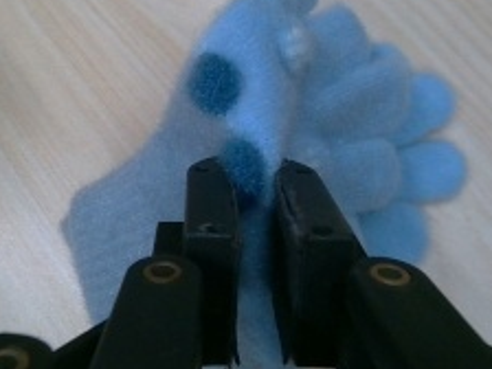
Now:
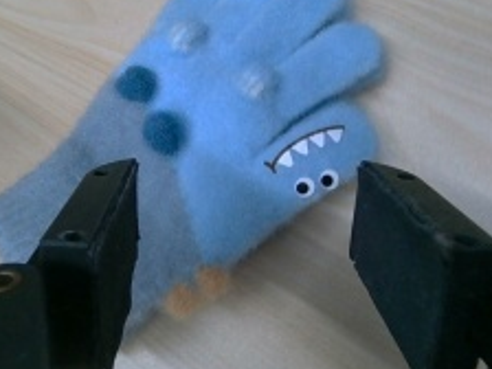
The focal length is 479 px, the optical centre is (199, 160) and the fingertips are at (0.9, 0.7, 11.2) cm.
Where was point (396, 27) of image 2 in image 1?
[477, 147]
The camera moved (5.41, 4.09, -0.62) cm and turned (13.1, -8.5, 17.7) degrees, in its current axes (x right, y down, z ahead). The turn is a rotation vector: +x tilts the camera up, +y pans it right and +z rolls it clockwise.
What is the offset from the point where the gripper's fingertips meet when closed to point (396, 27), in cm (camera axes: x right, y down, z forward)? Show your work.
Same point in image 1: (477, 147)
Lens distortion: small
Without the rotation = (477, 147) rotated by (-13.1, 8.5, -17.7) degrees = (578, 155)
Disparity in x = 578 - 396 = 182 px
Pixels from centre = 578 - 199 = 379 px
Depth = (focal length * move right - pixels from centre * move ahead) / disparity = (479 * 5.41 - 379 * (-0.62)) / 182 = (2591.39 - (-234.98)) / 182 = 2826.37 / 182 = 15.5 cm
Right of the camera = (x - centre x) * depth / focal length = (396 - 199) * 15.5 / 479 = 6.4 cm
Down from the camera = (y - centre y) * depth / focal length = (27 - 160) * 15.5 / 479 = -4.3 cm
From the fingertips = (right, down, depth) - fingertips = (6.4, -4.3, 15.5) - (0.9, 0.7, 11.2) = (5.5, -5.0, 4.3) cm
Would closing now pinch that exact spot? no
